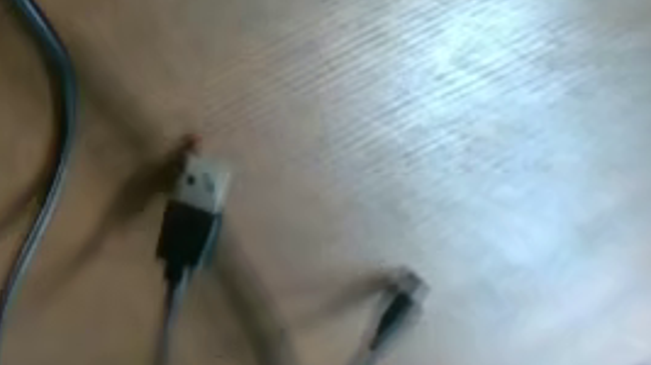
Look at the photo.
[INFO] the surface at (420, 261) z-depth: 26.9 cm
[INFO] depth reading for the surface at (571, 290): 30.8 cm
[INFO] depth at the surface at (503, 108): 24.7 cm
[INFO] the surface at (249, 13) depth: 19.8 cm
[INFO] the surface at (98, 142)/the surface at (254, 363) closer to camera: the surface at (98, 142)
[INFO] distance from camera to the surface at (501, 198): 26.7 cm
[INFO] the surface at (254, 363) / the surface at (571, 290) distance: 12.7 cm
